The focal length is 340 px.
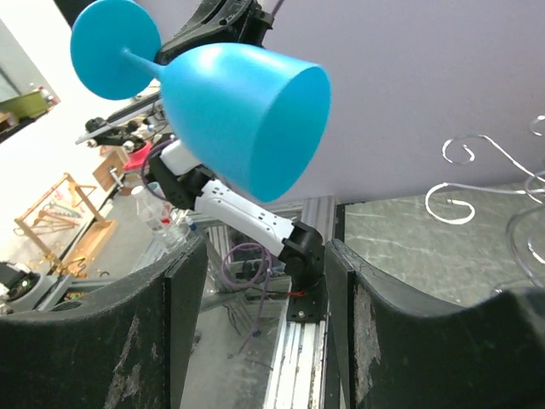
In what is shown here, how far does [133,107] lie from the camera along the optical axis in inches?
38.08

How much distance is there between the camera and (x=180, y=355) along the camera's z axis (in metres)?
0.108

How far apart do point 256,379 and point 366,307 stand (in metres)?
0.615

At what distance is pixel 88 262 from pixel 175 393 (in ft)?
9.308

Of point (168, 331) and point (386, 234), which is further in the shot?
point (386, 234)

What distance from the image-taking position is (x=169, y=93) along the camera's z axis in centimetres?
19.2

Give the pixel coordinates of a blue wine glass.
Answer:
[247, 115]

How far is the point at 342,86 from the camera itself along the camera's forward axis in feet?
2.428

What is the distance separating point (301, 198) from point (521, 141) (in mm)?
546

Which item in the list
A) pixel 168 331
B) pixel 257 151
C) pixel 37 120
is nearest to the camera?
pixel 168 331

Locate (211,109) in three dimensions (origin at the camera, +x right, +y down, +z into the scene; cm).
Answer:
(-3.4, -4.7, 16.9)

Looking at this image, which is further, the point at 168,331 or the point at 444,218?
the point at 444,218

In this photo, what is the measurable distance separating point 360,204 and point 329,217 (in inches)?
3.70

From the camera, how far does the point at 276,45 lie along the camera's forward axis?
70.8 cm

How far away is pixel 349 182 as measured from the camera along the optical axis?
90.3cm

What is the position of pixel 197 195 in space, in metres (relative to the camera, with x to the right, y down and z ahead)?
(-0.152, -0.012, 0.630)

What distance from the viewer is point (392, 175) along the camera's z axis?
0.866 meters

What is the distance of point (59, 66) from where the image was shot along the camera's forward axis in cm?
300.2
